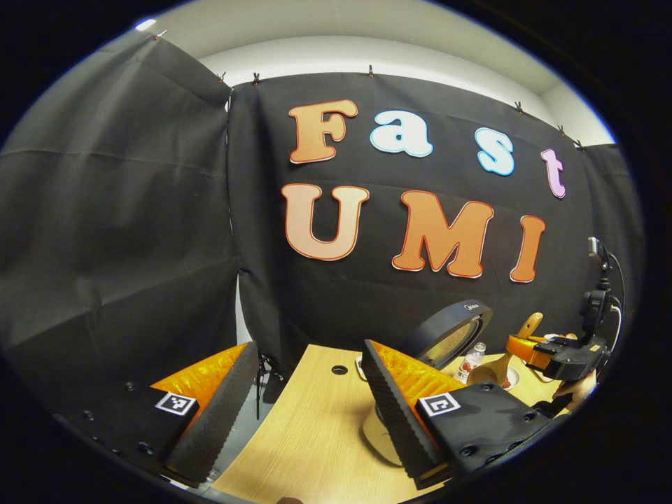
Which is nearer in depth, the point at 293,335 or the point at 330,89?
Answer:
the point at 330,89
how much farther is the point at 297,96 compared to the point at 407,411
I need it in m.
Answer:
0.68 metres
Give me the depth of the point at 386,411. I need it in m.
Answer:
0.08 metres
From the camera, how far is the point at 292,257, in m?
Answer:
0.92 metres
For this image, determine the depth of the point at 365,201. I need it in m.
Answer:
0.78 metres
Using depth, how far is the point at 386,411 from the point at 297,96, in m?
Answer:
1.10 metres
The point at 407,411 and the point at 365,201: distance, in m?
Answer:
0.77 metres
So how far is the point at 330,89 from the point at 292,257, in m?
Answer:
0.86 metres
